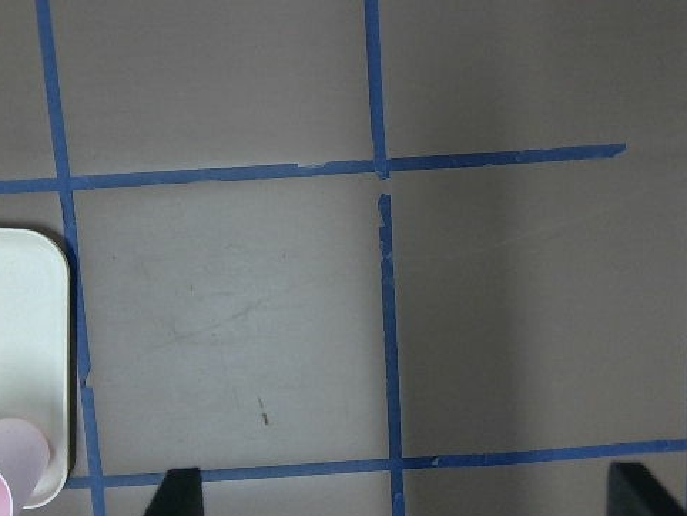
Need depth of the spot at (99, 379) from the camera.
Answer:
I'd estimate 527 mm.
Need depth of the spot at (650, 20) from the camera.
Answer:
Close to 482 mm.
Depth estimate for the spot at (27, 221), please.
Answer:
Around 507 mm.
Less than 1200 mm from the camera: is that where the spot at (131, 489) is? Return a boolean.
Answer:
True
